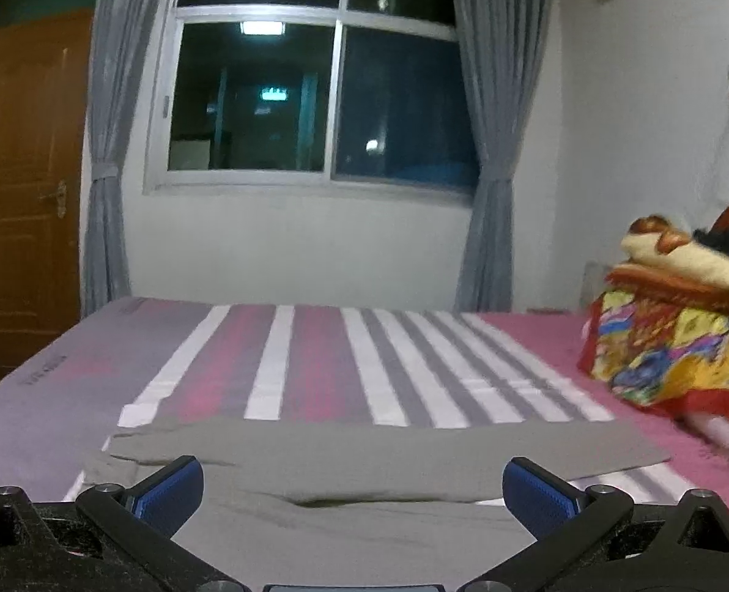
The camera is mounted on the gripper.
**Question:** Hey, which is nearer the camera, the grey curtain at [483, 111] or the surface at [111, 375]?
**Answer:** Should be the surface at [111, 375].

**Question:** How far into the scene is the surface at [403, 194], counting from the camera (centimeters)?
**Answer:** Roughly 218.6 centimeters.

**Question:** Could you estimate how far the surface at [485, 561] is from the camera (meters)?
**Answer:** About 0.391 meters from the camera.

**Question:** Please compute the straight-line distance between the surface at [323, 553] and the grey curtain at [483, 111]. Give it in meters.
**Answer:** 2.138 meters

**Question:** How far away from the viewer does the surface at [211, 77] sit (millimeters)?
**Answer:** Roughly 1964 millimeters from the viewpoint.

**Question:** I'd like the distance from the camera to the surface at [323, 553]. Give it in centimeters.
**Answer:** I'd say 40.0 centimeters.

